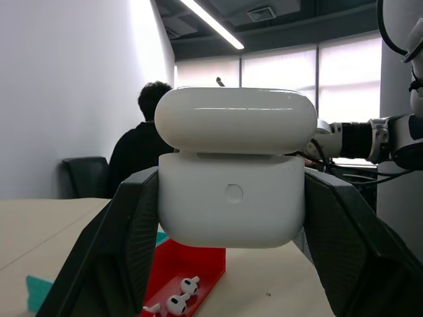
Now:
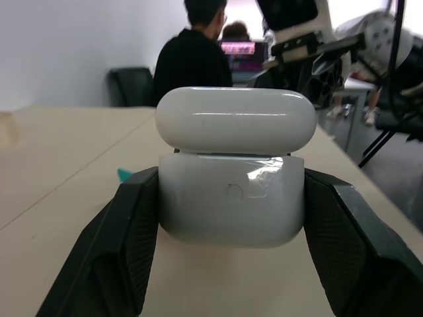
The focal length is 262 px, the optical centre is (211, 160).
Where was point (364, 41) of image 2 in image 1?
hidden
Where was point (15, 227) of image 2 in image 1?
out of view
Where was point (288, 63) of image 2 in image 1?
hidden
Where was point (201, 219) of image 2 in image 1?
moved
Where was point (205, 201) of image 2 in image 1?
moved
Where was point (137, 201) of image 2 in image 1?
on the gripper
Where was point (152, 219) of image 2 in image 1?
on the gripper
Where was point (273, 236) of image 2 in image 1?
on the gripper
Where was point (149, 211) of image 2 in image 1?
on the gripper
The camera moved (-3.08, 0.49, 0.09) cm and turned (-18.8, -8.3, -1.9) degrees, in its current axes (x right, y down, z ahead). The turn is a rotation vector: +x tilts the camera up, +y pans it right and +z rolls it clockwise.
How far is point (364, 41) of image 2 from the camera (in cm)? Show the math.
In image 1: hidden, so can't triangulate
Depth ≈ 18.1 cm
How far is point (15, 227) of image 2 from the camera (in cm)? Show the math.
In image 1: out of view, so can't triangulate
Depth ≈ 26.5 cm
